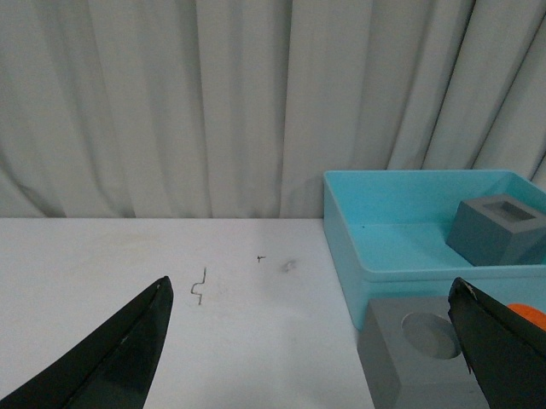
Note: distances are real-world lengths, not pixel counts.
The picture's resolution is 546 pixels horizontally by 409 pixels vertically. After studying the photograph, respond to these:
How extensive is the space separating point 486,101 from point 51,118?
0.622 metres

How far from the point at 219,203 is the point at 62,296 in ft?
0.867

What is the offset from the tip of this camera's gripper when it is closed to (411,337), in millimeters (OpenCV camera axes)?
(119, 97, 210)

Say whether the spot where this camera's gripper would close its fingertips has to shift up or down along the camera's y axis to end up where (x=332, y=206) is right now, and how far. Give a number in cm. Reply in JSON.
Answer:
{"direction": "up", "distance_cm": 2.5}

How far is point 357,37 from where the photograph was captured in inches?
17.08

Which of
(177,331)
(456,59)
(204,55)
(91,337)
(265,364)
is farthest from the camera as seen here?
(456,59)

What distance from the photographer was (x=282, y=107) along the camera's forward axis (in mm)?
492

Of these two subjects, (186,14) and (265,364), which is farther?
(186,14)

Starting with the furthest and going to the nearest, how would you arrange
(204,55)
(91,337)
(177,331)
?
(204,55) > (177,331) > (91,337)

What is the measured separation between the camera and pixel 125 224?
1.927 feet

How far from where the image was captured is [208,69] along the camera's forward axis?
17.54 inches

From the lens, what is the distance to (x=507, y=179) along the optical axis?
55.3cm

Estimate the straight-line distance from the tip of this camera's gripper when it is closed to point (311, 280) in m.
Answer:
0.382

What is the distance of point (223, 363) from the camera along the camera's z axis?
36.4 cm

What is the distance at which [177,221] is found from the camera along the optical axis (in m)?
0.599

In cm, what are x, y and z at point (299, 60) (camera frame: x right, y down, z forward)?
(3.4, -19.3, 44.1)

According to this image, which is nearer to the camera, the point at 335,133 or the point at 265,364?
the point at 265,364

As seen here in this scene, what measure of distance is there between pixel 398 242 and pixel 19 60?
23.36 inches

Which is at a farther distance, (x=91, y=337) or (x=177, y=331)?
(x=177, y=331)

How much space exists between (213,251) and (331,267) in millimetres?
180

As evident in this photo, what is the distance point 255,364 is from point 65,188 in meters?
0.428

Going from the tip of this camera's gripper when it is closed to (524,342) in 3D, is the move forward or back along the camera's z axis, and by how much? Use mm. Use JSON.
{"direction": "back", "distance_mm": 28}

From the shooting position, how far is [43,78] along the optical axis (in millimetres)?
445

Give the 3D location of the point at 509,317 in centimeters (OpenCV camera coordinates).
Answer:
(5.7, 2.6, 8.1)

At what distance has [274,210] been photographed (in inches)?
23.66

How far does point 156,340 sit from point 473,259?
521mm

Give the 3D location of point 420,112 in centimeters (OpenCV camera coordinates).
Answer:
(21.4, -14.1, 49.3)
